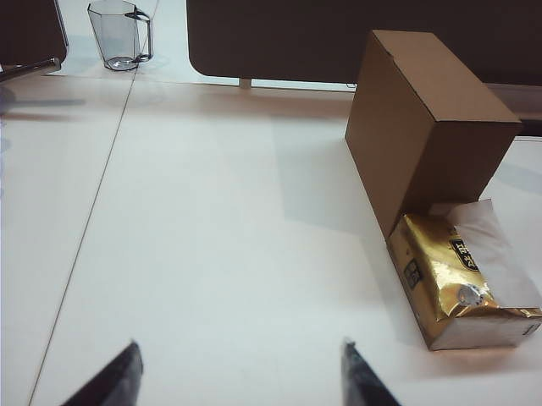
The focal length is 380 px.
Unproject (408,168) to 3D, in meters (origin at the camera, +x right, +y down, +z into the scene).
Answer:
(0.142, -0.038, 0.419)

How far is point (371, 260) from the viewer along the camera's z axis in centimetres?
45.9

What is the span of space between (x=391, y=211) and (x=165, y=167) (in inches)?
12.27

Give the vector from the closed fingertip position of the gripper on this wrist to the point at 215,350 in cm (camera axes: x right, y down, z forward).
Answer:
(-4.9, 9.8, 26.2)

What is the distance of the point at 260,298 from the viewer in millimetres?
403

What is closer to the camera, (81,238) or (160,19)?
(81,238)

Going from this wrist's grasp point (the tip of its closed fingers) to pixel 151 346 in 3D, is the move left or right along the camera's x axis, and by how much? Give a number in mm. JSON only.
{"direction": "left", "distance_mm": 107}

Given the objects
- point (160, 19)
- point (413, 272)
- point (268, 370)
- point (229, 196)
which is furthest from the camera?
point (160, 19)

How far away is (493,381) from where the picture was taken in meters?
0.364

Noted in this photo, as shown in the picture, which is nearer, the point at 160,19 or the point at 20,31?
the point at 20,31

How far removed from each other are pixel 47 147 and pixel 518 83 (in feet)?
2.829

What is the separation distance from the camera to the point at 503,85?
77.5cm

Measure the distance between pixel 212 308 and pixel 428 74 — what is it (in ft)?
1.150

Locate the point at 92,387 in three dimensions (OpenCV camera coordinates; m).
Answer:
(-0.038, 0.038, 0.079)

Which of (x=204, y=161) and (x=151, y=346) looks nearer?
(x=151, y=346)

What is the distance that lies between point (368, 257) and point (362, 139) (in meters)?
0.193

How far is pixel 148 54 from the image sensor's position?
0.745 meters

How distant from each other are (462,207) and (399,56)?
0.649 ft

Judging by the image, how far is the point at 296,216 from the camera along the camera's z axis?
0.498 metres

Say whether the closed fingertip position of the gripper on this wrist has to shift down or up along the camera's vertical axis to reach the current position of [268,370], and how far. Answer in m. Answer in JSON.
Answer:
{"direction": "down", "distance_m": 0.113}

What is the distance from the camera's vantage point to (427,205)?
0.440 meters

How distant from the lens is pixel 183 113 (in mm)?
654

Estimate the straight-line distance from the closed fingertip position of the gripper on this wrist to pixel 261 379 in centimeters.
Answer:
27.4

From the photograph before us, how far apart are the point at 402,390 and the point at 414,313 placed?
0.273 feet

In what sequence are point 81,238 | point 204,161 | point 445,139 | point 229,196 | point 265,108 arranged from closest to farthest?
1. point 445,139
2. point 81,238
3. point 229,196
4. point 204,161
5. point 265,108

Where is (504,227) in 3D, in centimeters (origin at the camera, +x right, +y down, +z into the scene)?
(30.8, 3.3, 52.8)

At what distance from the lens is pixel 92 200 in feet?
1.579
